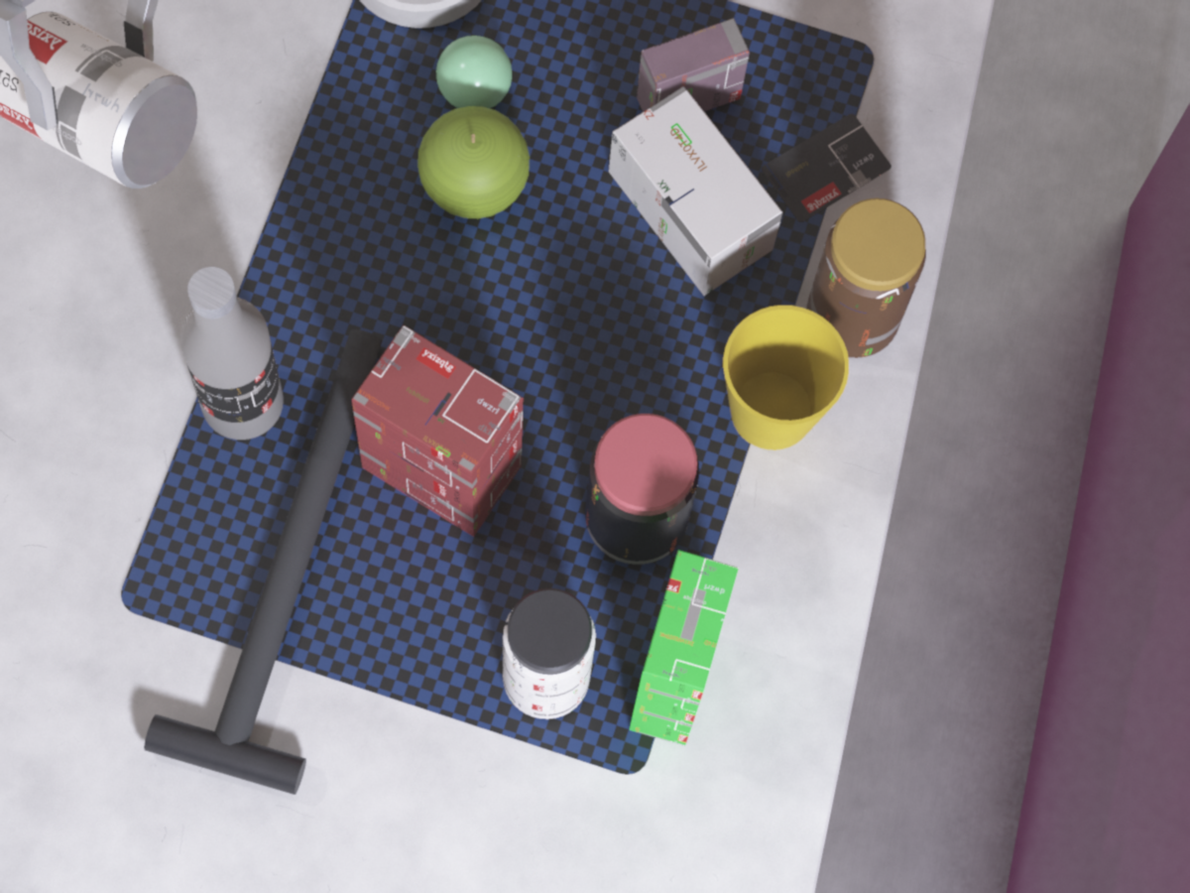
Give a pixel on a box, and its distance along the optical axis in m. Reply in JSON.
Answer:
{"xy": [694, 191], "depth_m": 1.988}

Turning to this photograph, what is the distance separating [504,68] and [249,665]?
48.5 cm

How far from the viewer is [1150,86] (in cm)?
296.2

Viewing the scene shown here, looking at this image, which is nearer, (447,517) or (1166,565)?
(447,517)

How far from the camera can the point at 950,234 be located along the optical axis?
2902 mm

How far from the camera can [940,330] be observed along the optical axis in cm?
286.9

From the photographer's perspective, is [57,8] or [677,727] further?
[57,8]

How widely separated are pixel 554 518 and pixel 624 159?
0.885ft

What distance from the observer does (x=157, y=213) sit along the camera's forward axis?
2050 mm

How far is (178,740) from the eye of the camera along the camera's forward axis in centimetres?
190.3

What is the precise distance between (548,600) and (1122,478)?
2.977 feet

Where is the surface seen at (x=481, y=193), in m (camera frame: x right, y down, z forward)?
(-0.083, -0.184, 1.998)

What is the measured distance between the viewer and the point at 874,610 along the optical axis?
277.5cm

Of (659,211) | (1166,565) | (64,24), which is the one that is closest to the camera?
(64,24)

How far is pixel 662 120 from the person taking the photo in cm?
200.4

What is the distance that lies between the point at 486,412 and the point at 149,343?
315mm

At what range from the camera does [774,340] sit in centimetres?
197.7

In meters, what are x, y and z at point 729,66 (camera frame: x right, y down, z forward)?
(0.099, -0.281, 2.027)
